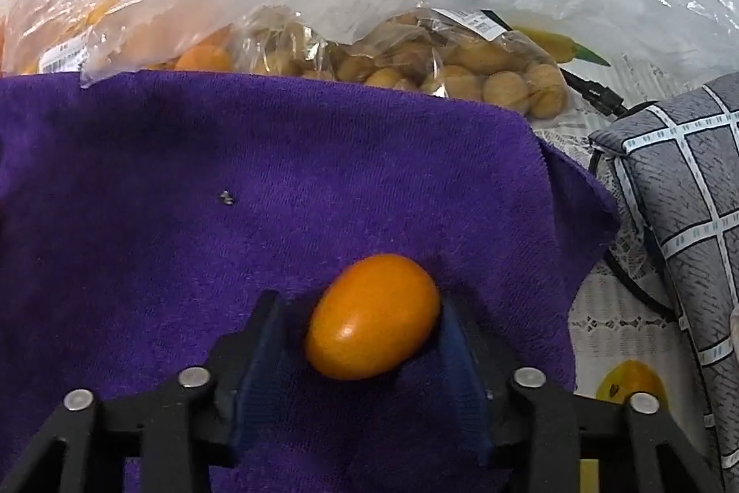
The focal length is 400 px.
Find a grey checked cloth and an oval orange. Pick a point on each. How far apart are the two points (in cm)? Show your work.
Grey checked cloth: pixel (687, 157), depth ≈ 12.1 cm
Oval orange: pixel (373, 318), depth ≈ 10.1 cm
Difference in the image plane ≈ 13.6 cm
Depth difference = 12.1 - 10.1 = 2.0 cm
Total distance = √(difference in the image plane² + depth difference²) = √(13.6² + 2.0²) = 13.7 cm
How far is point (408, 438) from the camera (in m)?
0.098
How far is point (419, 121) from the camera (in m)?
0.138
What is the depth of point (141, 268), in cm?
13.6
